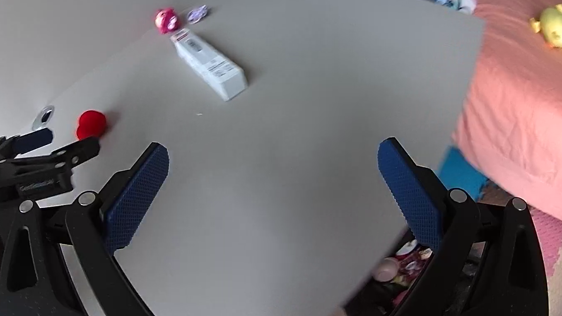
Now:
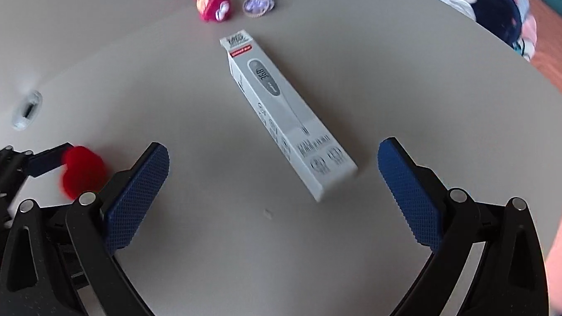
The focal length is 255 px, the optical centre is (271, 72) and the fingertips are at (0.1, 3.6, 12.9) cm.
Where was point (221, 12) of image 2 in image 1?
[171, 23]
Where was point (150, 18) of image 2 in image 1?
[127, 39]
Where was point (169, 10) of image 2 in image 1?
[138, 31]
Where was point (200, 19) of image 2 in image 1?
[159, 31]
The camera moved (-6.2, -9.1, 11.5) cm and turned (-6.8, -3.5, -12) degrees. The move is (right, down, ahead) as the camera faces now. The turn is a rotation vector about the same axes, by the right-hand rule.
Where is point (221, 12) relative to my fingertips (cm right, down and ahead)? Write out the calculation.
Same point in image 1: (171, 23)
Lens distortion: too large to triangulate
Estimated depth ≈ 27.5 cm
Right of the camera ≈ -5.7 cm
Down from the camera ≈ -6.7 cm
Offset = (right, down, depth) - fingertips = (-5.7, -6.7, 27.5) - (0.1, 3.6, 12.9) = (-5.8, -10.3, 14.6) cm
Between the fingers? no
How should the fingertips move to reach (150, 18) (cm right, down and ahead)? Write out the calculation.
Same point in image 1: (127, 39)
Lens distortion: too large to triangulate
Estimated depth ≈ 30.9 cm
Right of the camera ≈ -16.3 cm
Down from the camera ≈ -7.2 cm
Offset = (right, down, depth) - fingertips = (-16.3, -7.2, 30.9) - (0.1, 3.6, 12.9) = (-16.4, -10.8, 18.0) cm
Between the fingers? no
